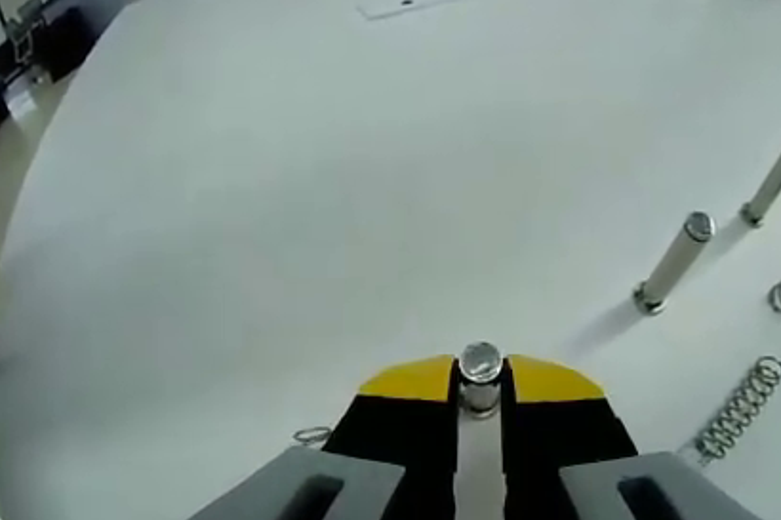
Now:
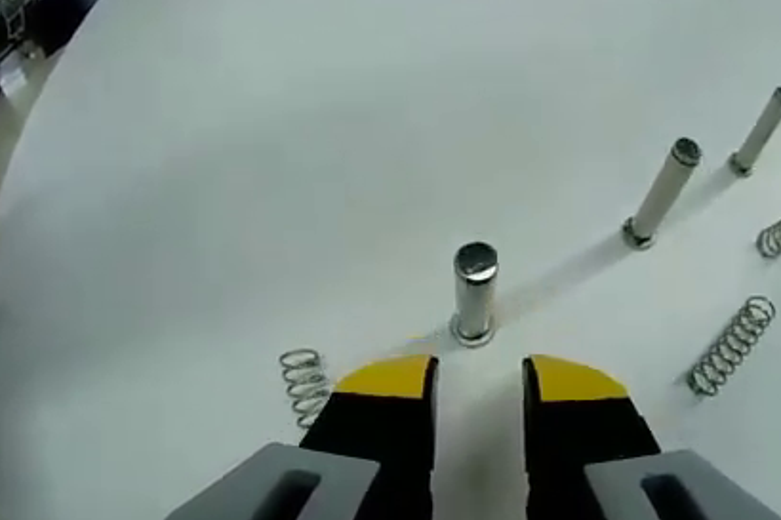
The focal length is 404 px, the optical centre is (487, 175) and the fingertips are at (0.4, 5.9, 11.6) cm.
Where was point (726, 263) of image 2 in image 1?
[737, 322]
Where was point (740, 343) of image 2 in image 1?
[749, 406]
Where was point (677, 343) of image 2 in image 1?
[686, 409]
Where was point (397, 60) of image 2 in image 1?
[401, 114]
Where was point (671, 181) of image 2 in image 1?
[683, 254]
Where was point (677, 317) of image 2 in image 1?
[687, 382]
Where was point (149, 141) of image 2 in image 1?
[151, 196]
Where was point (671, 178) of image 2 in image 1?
[683, 250]
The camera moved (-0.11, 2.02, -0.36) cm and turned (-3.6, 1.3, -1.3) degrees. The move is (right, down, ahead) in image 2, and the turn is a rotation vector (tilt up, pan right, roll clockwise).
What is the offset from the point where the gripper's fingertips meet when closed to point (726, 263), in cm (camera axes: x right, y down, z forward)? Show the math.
Same point in image 1: (737, 322)
Lens distortion: too large to triangulate
Depth by eye ≈ 16.7 cm
Right of the camera ≈ 11.6 cm
Down from the camera ≈ 4.3 cm
From the fingertips = (right, down, depth) - fingertips = (11.6, 4.3, 16.7) - (0.4, 5.9, 11.6) = (11.2, -1.6, 5.1) cm
Would closing now pinch that exact spot? no
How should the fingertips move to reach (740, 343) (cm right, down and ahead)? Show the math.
Same point in image 1: (749, 406)
Lens distortion: too large to triangulate
Depth by eye ≈ 13.8 cm
Right of the camera ≈ 10.9 cm
Down from the camera ≈ 7.3 cm
From the fingertips = (right, down, depth) - fingertips = (10.9, 7.3, 13.8) - (0.4, 5.9, 11.6) = (10.5, 1.4, 2.2) cm
Would closing now pinch that exact spot? no
